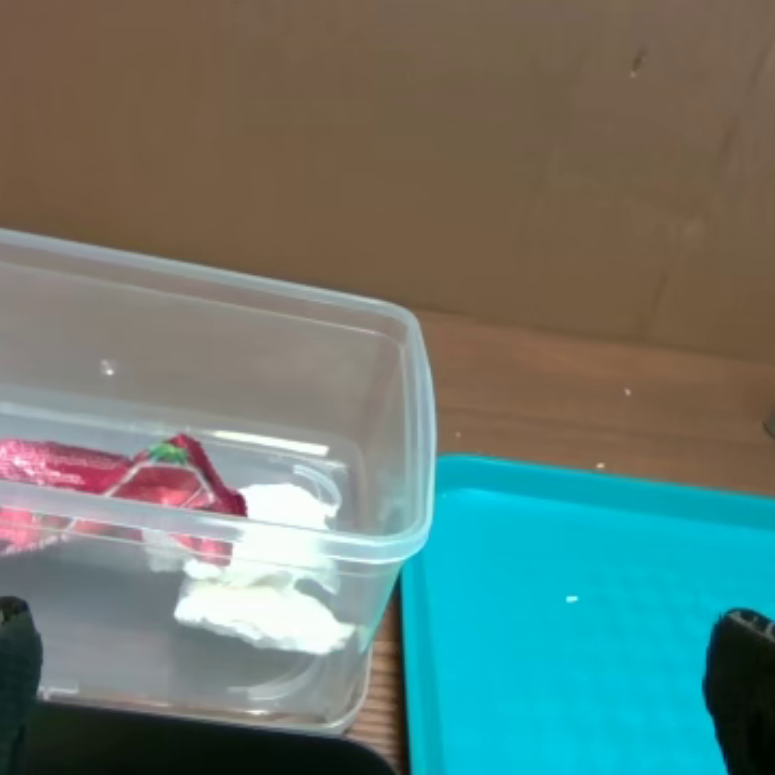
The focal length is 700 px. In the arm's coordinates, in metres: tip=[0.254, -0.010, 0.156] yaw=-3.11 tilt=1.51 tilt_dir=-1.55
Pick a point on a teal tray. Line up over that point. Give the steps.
Teal tray: pixel (578, 573)
Where the gripper would land: below the picture
Error right in the picture ~ 0.143 m
Error up in the picture ~ 0.204 m
Picture right, in the arm's axes = (cos(yaw), sin(yaw)) = (cos(-3.11), sin(-3.11)) = (-1.000, -0.032)
Picture up, in the arm's axes = (-sin(yaw), cos(yaw)) = (0.032, -1.000)
Move = error right * picture right + error up * picture up = 0.143 * (-1.000, -0.032) + 0.204 * (0.032, -1.000) = (-0.136, -0.209) m
New position = tip + move = (0.254, -0.010) + (-0.136, -0.209) = (0.118, -0.219) m
Distance to move = sqrt((-0.136)**2 + (-0.209)**2) = 0.249 m
Already lined up (within 0.02 m)? 0.249 >= 0.02, so no
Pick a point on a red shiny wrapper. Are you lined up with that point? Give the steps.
Red shiny wrapper: pixel (186, 476)
Where the gripper would land: below the picture
Error right in the picture ~ -0.053 m
Error up in the picture ~ 0.154 m
Picture right, in the arm's axes = (cos(yaw), sin(yaw)) = (cos(-3.11), sin(-3.11)) = (-1.000, -0.032)
Picture up, in the arm's axes = (-sin(yaw), cos(yaw)) = (0.032, -1.000)
Move = error right * picture right + error up * picture up = -0.053 * (-1.000, -0.032) + 0.154 * (0.032, -1.000) = (0.058, -0.152) m
New position = tip + move = (0.254, -0.010) + (0.058, -0.152) = (0.312, -0.162) m
Distance to move = sqrt(0.058**2 + (-0.152)**2) = 0.163 m
Lined up (within 0.02 m)? 0.163 >= 0.02, so no
